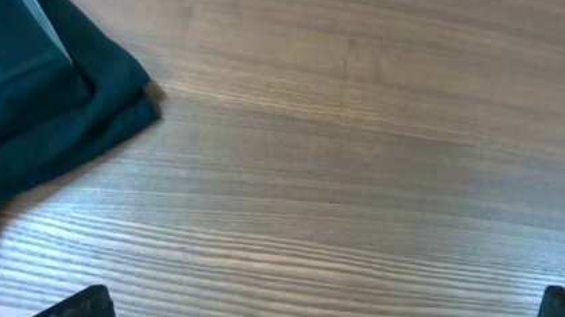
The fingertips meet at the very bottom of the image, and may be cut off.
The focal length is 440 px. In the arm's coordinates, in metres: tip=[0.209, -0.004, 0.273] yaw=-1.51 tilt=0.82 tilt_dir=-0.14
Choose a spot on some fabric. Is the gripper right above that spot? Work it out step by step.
Fabric: at (22, 97)
Spot straight below the gripper: (251, 307)
Offset right in the image ≈ -0.177 m
Offset up in the image ≈ 0.140 m
Image right, in the arm's axes = (cos(yaw), sin(yaw)) = (cos(-1.51), sin(-1.51)) = (0.061, -0.998)
Image up, in the arm's axes = (-sin(yaw), cos(yaw)) = (0.998, 0.061)
Move = offset right · image right + offset up · image up = -0.177 · (0.061, -0.998) + 0.140 · (0.998, 0.061) = (0.129, 0.185) m
Target = tip + move = (0.209, -0.004) + (0.129, 0.185) = (0.338, 0.181) m
Length of the move = √(0.129² + 0.185²) = 0.226 m
Lined up (within 0.02 m)? 0.226 ≥ 0.02, so no
